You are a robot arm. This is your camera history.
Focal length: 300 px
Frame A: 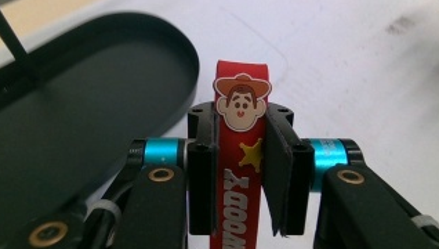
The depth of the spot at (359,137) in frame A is 13.4 in.
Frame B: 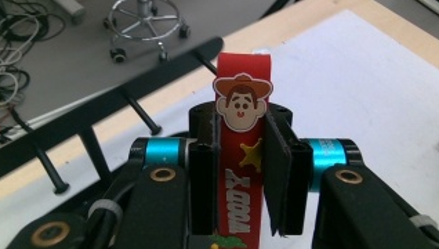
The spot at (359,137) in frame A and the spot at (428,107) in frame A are 4.6 in apart.
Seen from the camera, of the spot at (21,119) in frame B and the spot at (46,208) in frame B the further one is the spot at (21,119) in frame B.
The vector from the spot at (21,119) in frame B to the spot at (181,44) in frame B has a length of 29.9 in.
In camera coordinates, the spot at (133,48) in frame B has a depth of 54.7 in.
